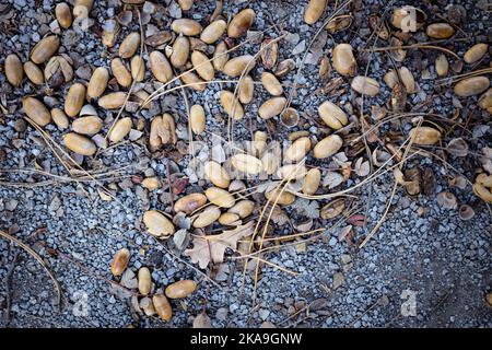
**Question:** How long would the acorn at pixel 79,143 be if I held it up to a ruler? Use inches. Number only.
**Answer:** 1.0

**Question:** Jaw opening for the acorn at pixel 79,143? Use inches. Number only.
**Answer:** 0.5

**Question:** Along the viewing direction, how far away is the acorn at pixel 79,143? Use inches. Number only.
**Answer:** 20.3

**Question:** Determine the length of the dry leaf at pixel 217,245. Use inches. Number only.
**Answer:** 1.9

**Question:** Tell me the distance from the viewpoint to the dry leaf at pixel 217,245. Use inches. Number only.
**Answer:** 20.5

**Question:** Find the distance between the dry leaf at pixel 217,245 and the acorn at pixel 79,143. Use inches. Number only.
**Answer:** 4.8

